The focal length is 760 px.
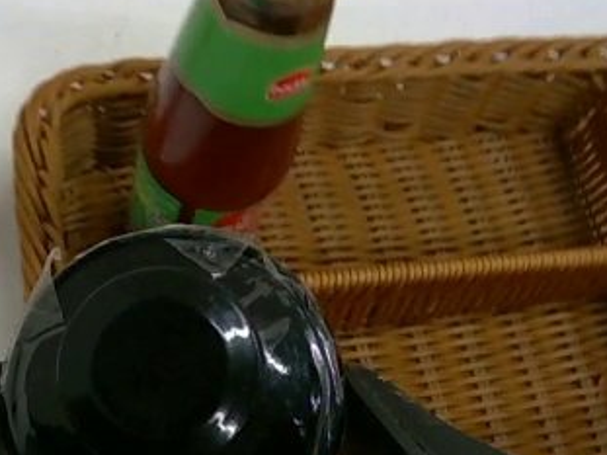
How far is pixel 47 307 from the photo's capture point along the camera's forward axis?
12.1 centimetres

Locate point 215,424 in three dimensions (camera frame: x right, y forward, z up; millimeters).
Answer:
(-13, 112, -30)

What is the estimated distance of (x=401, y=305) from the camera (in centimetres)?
32.0

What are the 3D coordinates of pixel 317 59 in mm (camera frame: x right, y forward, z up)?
(3, 208, 44)

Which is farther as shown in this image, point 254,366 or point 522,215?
point 522,215

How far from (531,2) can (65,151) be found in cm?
29.3

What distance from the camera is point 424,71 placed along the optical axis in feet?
1.13

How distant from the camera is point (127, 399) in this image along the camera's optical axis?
4.39 inches

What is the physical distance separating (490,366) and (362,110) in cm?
12.8

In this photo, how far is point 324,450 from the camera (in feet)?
0.39

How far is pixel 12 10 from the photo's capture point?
0.38 m

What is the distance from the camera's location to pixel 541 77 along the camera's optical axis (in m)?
0.37

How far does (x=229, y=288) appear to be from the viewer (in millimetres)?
123

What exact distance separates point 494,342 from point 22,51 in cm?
26.4

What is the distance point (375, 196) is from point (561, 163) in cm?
10.1

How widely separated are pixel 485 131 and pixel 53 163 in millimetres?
219

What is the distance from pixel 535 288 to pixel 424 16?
0.18 meters

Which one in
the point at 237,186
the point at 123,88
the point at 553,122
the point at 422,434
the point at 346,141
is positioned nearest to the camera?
the point at 422,434

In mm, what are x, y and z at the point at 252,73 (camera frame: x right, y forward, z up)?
(-14, 201, 40)

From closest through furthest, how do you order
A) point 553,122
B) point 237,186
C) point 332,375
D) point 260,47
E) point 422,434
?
point 422,434
point 332,375
point 260,47
point 237,186
point 553,122

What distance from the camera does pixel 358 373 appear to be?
0.14 m

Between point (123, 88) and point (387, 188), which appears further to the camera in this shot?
point (387, 188)

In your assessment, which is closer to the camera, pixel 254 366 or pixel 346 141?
pixel 254 366
